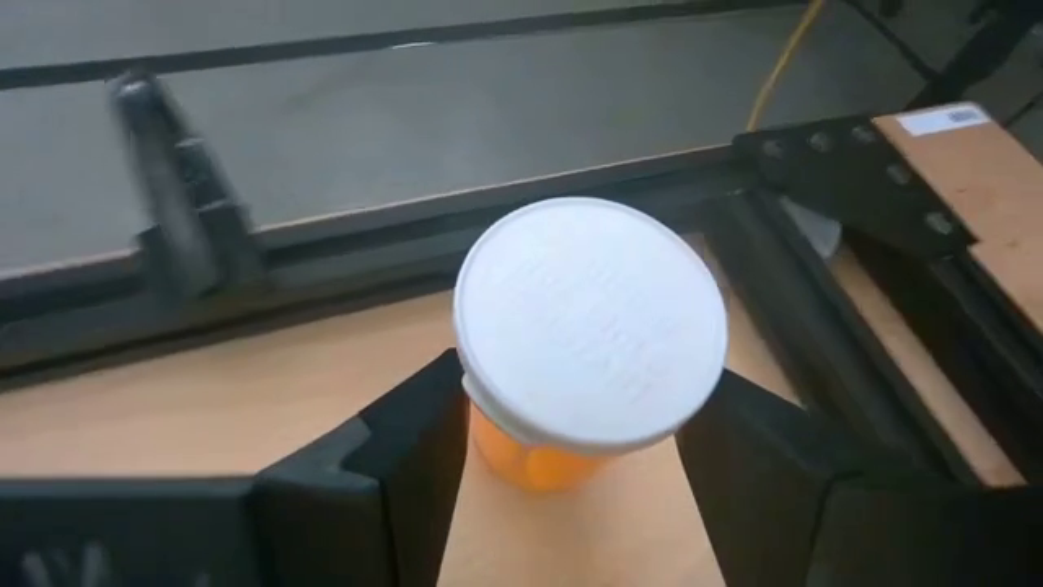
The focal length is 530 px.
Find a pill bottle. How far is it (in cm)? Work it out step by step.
Position in the image: (587, 343)
Edges: (462, 363), (724, 307)
Apparent size = √((724 − 462)² + (363 − 307)²) = 268 px
Physical size ≈ 4.4 cm
Distance from the camera = focal length × physical size ÷ apparent size = 530 × 4.4 ÷ 268 = 8.7 cm
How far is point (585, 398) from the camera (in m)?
0.08
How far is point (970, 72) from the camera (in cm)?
187.1
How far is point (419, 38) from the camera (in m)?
1.53
